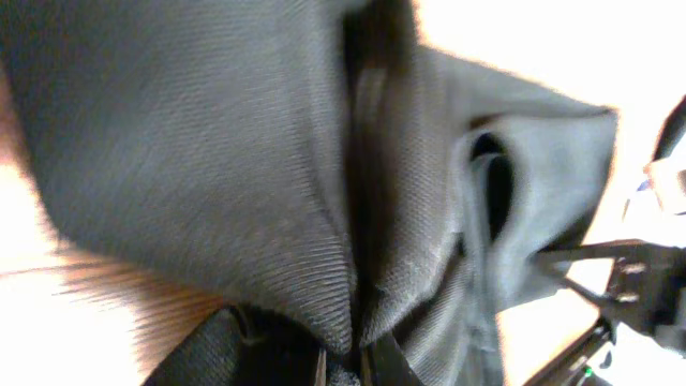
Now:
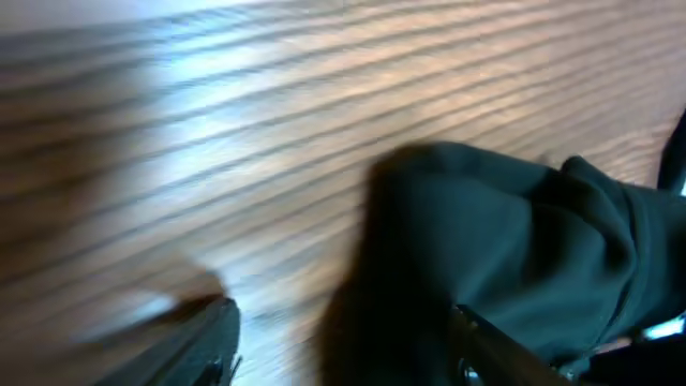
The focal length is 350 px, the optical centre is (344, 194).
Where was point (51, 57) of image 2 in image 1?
out of view
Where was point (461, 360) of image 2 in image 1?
on the gripper
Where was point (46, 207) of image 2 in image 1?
out of view
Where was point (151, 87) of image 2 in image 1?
out of view
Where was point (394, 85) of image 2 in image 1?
out of view
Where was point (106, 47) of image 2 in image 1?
out of view
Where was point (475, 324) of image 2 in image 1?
on the gripper
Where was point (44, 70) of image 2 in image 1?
out of view
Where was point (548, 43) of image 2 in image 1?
out of view
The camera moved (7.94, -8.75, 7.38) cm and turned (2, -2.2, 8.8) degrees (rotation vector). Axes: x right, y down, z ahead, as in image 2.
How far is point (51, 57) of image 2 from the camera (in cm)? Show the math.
Same point in image 1: out of view, so can't triangulate
Depth by eye: about 6.5 cm
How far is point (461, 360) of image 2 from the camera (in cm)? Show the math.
Same point in image 1: it moves with the camera, so can't triangulate
Depth by eye: about 8.4 cm
